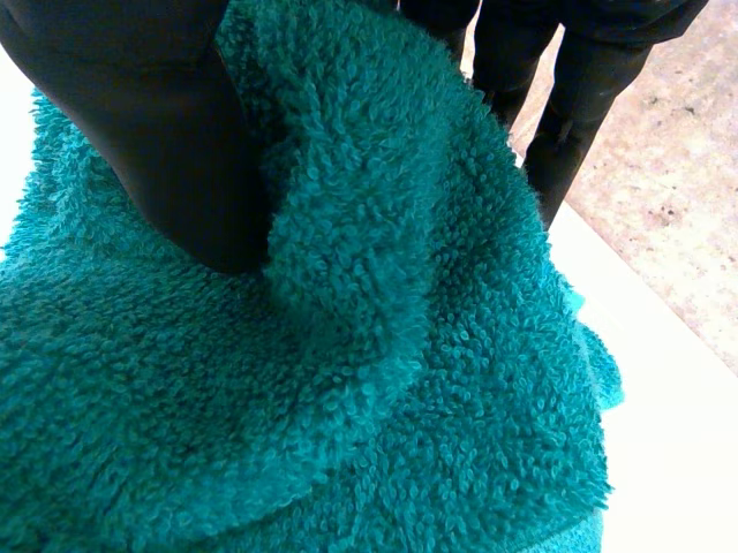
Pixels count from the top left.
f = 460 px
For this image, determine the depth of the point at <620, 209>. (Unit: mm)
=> Approximately 578 mm.
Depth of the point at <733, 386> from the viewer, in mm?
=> It's 490 mm away.
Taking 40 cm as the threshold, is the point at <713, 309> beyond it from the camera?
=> Yes
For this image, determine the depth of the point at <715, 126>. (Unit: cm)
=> 50.8 cm from the camera.
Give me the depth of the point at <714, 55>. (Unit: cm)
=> The point at <714, 55> sits about 50.0 cm away.
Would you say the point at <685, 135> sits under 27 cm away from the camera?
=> No
